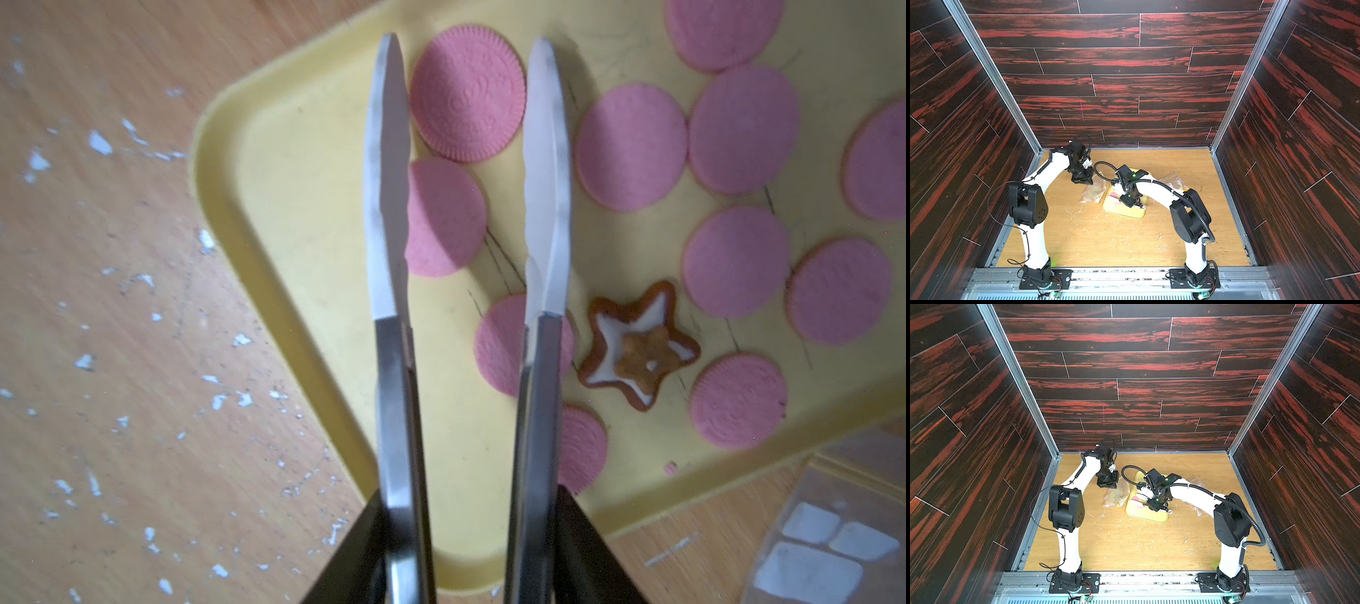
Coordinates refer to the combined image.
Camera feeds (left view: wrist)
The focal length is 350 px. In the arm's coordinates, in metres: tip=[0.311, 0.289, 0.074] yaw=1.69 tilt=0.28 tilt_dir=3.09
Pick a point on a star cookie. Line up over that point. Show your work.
Star cookie: pixel (640, 342)
Spot straight below the gripper: (457, 401)
Error right in the image ≈ 0.070 m
Error up in the image ≈ 0.030 m
Image right, in the arm's axes = (cos(yaw), sin(yaw)) = (cos(1.69), sin(1.69)) = (-0.119, 0.993)
Image up, in the arm's axes = (-sin(yaw), cos(yaw)) = (-0.993, -0.119)
Move = error right × image right + error up × image up = 0.070 × (-0.119, 0.993) + 0.030 × (-0.993, -0.119) = (-0.038, 0.066) m
Target = tip + move = (0.311, 0.289) + (-0.038, 0.066) = (0.273, 0.355) m
Length of the move = √((-0.038)² + 0.066²) = 0.076 m
Lined up before the move (within 0.02 m)? 0.076 ≥ 0.02, so no
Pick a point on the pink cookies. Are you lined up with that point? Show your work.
Pink cookies: pixel (630, 152)
Spot straight below the gripper: (457, 401)
Error right in the image ≈ 0.067 m
Error up in the image ≈ 0.098 m
Image right, in the arm's axes = (cos(yaw), sin(yaw)) = (cos(1.69), sin(1.69)) = (-0.119, 0.993)
Image up, in the arm's axes = (-sin(yaw), cos(yaw)) = (-0.993, -0.119)
Move = error right × image right + error up × image up = 0.067 × (-0.119, 0.993) + 0.098 × (-0.993, -0.119) = (-0.105, 0.055) m
Target = tip + move = (0.311, 0.289) + (-0.105, 0.055) = (0.206, 0.344) m
Length of the move = √((-0.105)² + 0.055²) = 0.119 m
Lined up (within 0.02 m)? 0.119 ≥ 0.02, so no
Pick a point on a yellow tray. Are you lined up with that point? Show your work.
Yellow tray: pixel (291, 187)
Spot straight below the gripper: (457, 401)
Error right in the image ≈ -0.065 m
Error up in the image ≈ 0.084 m
Image right, in the arm's axes = (cos(yaw), sin(yaw)) = (cos(1.69), sin(1.69)) = (-0.119, 0.993)
Image up, in the arm's axes = (-sin(yaw), cos(yaw)) = (-0.993, -0.119)
Move = error right × image right + error up × image up = -0.065 × (-0.119, 0.993) + 0.084 × (-0.993, -0.119) = (-0.076, -0.075) m
Target = tip + move = (0.311, 0.289) + (-0.076, -0.075) = (0.235, 0.214) m
Length of the move = √((-0.076)² + (-0.075)²) = 0.107 m
Lined up (within 0.02 m)? 0.107 ≥ 0.02, so no
